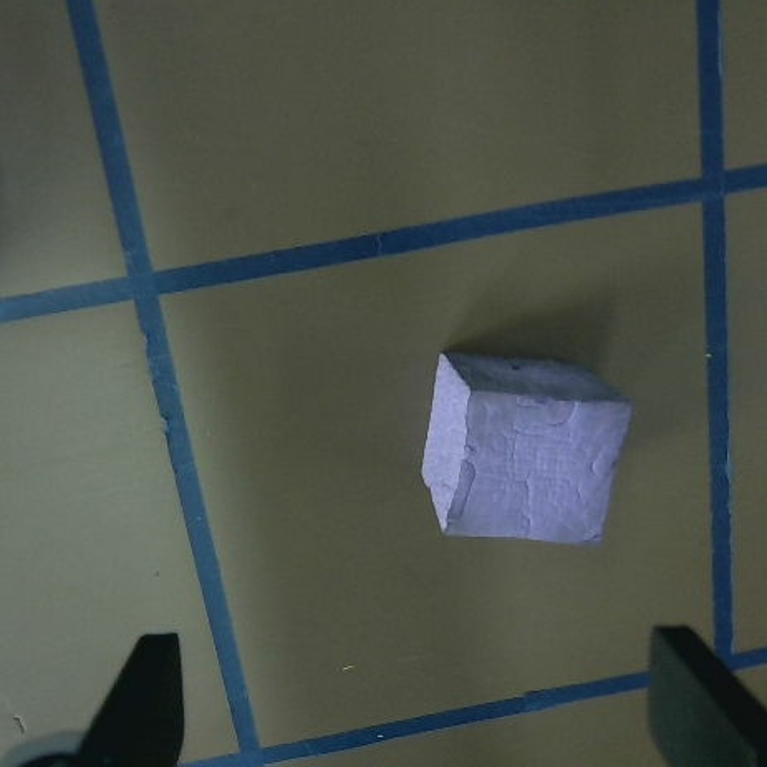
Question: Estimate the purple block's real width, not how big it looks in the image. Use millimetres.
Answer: 81 mm.

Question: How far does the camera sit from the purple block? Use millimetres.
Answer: 298 mm.

